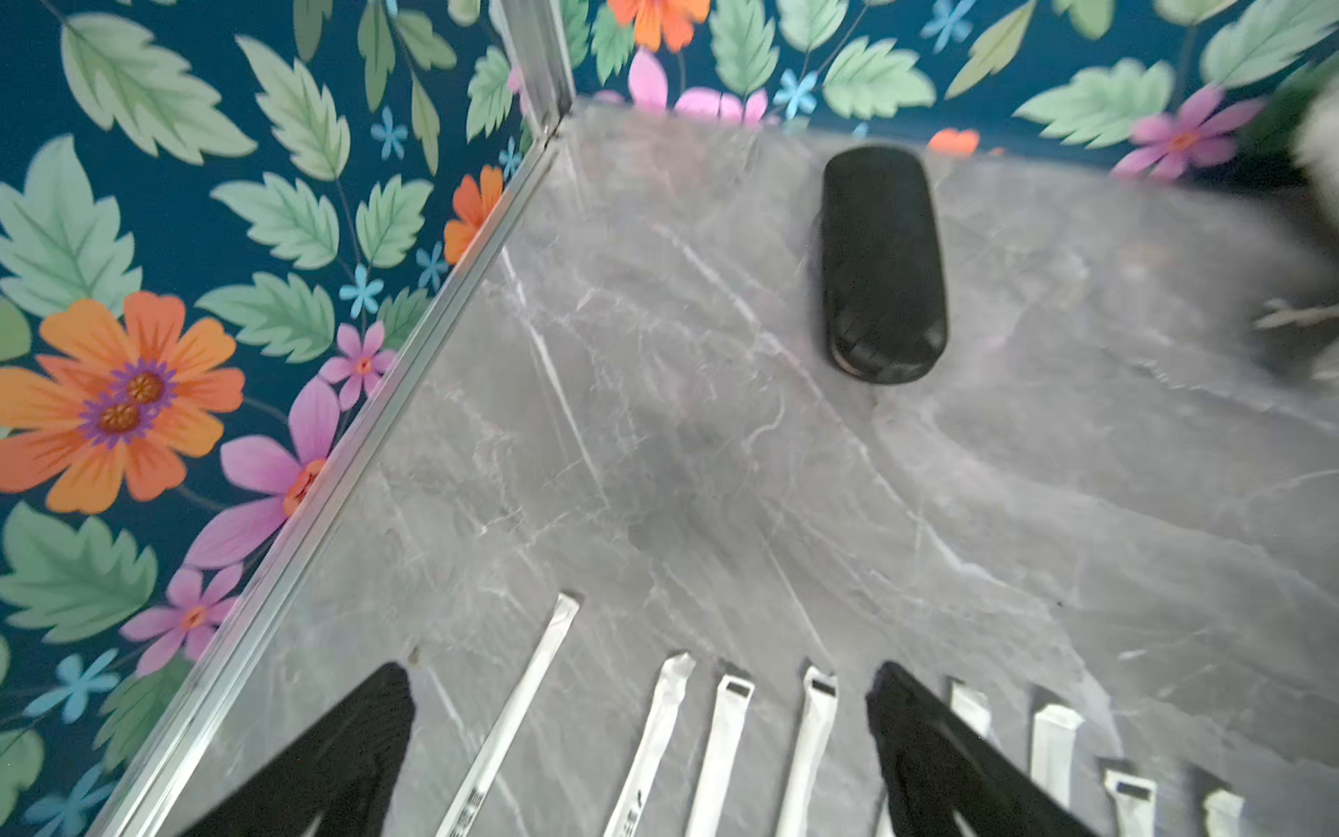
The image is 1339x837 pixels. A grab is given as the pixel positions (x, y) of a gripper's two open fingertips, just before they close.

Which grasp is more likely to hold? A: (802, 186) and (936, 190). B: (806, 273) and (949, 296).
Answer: B

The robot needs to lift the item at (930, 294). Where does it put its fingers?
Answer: [[803, 268], [951, 273]]

